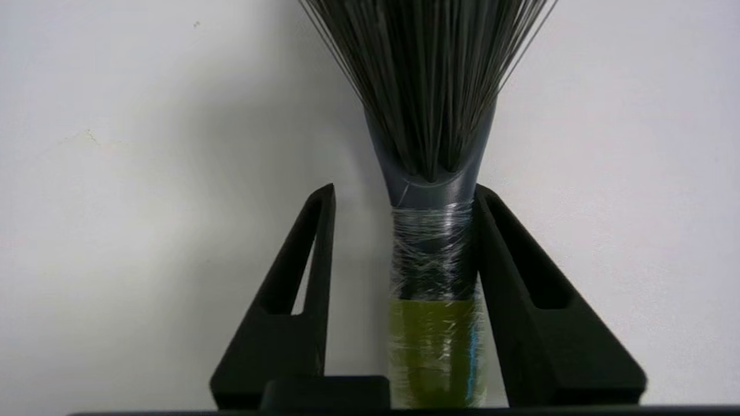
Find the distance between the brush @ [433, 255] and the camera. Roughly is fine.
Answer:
Roughly 11 cm.
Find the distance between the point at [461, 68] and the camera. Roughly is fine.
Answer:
Roughly 10 cm.
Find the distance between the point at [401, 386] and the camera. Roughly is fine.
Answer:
Roughly 11 cm.
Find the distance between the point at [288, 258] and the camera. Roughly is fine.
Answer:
Roughly 10 cm.
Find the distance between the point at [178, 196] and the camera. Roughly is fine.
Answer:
Roughly 14 cm.
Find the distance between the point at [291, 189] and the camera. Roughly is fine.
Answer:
Roughly 14 cm.
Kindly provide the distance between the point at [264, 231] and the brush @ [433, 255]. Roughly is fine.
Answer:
Roughly 6 cm.
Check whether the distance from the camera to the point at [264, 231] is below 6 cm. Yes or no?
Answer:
No.
